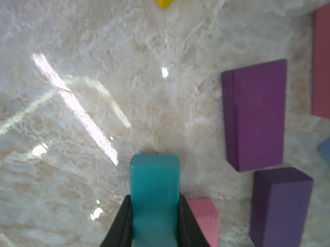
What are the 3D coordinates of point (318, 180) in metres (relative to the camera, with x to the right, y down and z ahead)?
(0.121, 0.042, 0.118)

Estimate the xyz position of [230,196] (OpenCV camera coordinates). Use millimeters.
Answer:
(53, 55, 116)

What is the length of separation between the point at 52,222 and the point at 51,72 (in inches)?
4.31

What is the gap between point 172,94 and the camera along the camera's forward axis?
9.1cm

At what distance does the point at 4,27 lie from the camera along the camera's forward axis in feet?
0.24

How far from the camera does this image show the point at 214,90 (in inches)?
3.66

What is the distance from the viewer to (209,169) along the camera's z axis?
107 mm

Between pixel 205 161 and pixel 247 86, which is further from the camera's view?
pixel 205 161

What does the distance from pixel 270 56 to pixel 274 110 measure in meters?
0.03

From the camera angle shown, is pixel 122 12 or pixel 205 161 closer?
pixel 122 12

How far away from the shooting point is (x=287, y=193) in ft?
0.33

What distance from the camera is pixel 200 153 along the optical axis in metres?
0.10

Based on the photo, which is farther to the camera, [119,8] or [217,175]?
[217,175]

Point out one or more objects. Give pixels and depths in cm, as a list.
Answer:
- teal block (155, 177): 8.0 cm

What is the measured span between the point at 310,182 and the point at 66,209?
0.18 m

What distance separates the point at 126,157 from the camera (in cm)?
9.9

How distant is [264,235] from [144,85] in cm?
13.6

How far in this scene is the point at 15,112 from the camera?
0.275 feet
